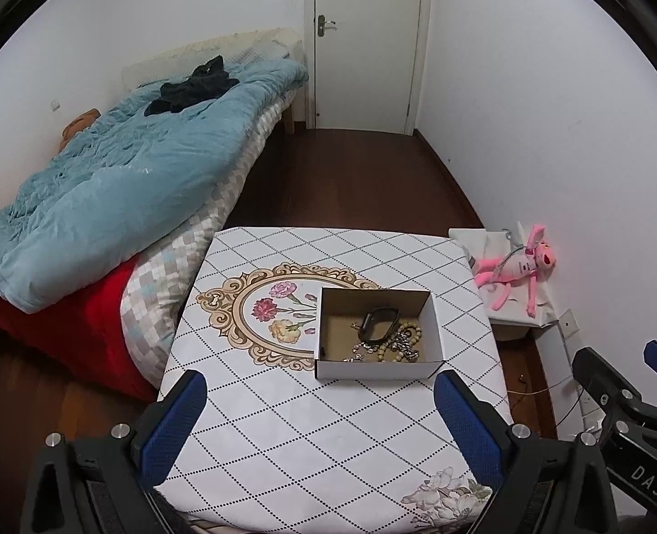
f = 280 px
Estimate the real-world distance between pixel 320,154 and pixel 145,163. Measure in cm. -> About 148.6 centimetres apart.
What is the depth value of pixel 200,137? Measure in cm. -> The depth is 65.0 centimetres.
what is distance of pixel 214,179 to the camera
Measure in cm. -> 64.2 centimetres, roughly.
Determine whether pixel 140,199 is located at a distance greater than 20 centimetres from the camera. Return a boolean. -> True
